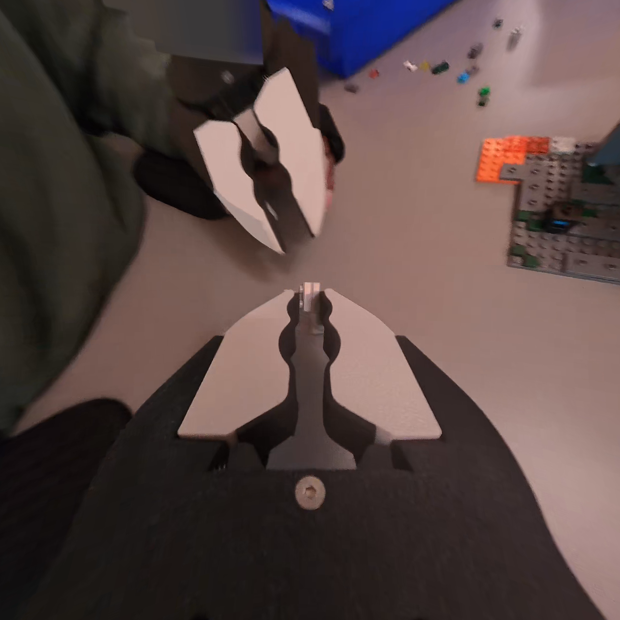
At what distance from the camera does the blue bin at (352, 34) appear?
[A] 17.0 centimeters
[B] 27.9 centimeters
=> [B] 27.9 centimeters
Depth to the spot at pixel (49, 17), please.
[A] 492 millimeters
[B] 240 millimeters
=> [B] 240 millimeters
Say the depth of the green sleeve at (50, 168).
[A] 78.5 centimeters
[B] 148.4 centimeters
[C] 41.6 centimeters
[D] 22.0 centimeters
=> [D] 22.0 centimeters
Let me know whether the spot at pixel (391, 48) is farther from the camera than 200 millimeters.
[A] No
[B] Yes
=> [B] Yes
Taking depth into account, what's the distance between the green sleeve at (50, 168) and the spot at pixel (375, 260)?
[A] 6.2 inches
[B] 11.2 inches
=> [B] 11.2 inches
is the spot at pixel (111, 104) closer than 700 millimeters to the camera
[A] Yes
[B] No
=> [A] Yes
